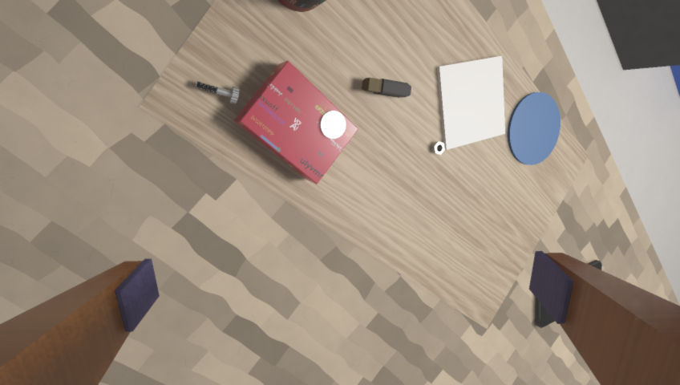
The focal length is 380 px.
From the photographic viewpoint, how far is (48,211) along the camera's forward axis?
29.1 centimetres

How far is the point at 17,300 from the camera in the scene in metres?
0.29

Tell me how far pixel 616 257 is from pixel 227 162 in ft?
2.12

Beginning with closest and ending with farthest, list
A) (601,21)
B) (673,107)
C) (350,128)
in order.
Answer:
(350,128)
(601,21)
(673,107)

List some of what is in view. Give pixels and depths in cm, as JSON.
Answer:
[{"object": "bolt", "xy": [220, 91], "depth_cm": 31.7}, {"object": "coin", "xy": [333, 124], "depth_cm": 34.3}, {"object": "plug", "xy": [386, 87], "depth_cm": 37.2}, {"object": "box", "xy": [294, 122], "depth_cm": 33.0}, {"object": "nut", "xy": [435, 147], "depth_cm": 42.6}, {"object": "tile", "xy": [471, 101], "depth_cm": 43.8}]

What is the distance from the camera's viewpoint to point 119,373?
13.20 inches

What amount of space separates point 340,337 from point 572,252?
392 mm

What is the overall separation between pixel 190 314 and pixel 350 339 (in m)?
0.18

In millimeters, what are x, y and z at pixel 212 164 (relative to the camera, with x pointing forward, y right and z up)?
(335, -112, 24)

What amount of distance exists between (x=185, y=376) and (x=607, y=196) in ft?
2.06

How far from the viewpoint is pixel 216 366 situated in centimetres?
37.2

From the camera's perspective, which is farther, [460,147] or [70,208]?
[460,147]

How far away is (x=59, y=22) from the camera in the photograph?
0.27 metres

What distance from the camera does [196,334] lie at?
1.174ft

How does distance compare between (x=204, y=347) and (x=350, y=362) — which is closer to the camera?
(x=204, y=347)

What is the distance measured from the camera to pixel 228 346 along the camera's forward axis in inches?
14.72

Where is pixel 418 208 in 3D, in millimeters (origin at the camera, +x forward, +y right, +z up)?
(440, 90, -19)

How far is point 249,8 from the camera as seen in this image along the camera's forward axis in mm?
324
